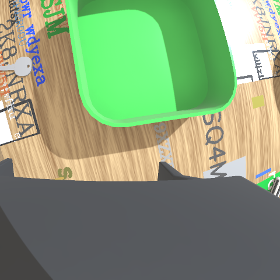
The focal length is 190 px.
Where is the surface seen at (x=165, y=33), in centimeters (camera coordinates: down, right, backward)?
(-12.9, 3.6, -20.4)

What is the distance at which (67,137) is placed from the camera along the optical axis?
208mm

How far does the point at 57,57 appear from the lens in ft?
0.623

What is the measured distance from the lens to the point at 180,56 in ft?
0.693

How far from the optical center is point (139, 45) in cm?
20.1

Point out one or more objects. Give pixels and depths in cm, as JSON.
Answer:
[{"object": "bin", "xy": [150, 59], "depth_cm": 20.6}, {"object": "key", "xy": [20, 66], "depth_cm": 18.0}]

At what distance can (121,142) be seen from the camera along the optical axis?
0.720 ft

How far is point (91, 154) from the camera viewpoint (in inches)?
8.50

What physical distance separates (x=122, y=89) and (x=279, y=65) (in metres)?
0.274

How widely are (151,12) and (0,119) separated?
23.4cm

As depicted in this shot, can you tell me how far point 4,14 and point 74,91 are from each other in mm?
157

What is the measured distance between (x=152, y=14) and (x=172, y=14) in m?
0.027

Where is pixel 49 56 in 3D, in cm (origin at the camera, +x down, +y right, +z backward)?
(-10.1, -10.4, -18.8)

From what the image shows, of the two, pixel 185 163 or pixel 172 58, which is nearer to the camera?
pixel 172 58

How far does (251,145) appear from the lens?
254 mm

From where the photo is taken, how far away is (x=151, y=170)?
0.760 ft
